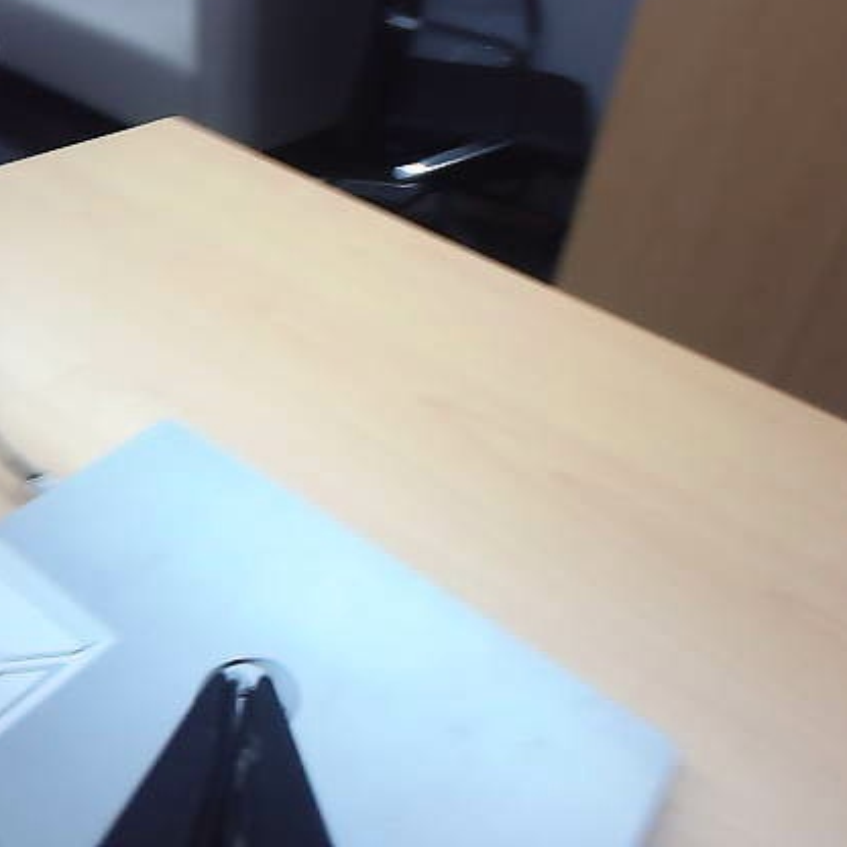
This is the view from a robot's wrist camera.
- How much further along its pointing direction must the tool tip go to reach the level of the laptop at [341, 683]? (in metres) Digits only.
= 0.22
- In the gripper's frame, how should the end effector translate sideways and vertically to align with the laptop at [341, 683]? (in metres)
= 0.01 to the right and 0.27 down
